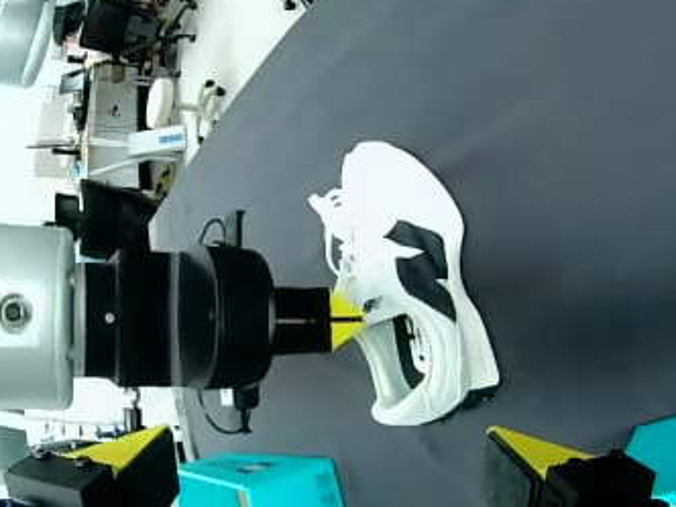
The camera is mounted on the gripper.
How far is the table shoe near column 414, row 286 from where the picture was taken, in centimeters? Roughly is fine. Estimated at 36 centimeters.
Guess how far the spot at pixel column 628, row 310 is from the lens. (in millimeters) 284 millimeters, roughly.
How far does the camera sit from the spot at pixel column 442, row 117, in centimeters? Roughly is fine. I'd say 43 centimeters.
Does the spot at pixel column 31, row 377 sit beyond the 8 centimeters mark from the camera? Yes.
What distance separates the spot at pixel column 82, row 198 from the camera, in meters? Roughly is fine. The depth is 1.99 meters.
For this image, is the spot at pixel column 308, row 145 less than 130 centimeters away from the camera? Yes.
